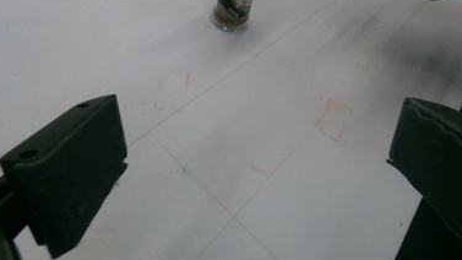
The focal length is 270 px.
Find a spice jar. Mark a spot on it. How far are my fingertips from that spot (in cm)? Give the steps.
Where the fingertips would meet: pixel (253, 118), depth ≈ 10.8 cm
Spice jar: pixel (237, 20), depth ≈ 27.4 cm
Ahead = object depth - fingertip depth = 27.4 - 10.8 = 16.6 cm
Right of the fingertips ≈ -0.9 cm
Down from the fingertips ≈ -10.9 cm
Straight-line distance = √(ahead² + right² + down²) = √(16.6² + (-0.9)² + (-10.9)²) = 19.9 cm
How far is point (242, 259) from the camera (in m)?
0.17
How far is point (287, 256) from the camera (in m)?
0.18
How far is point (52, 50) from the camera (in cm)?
22.7
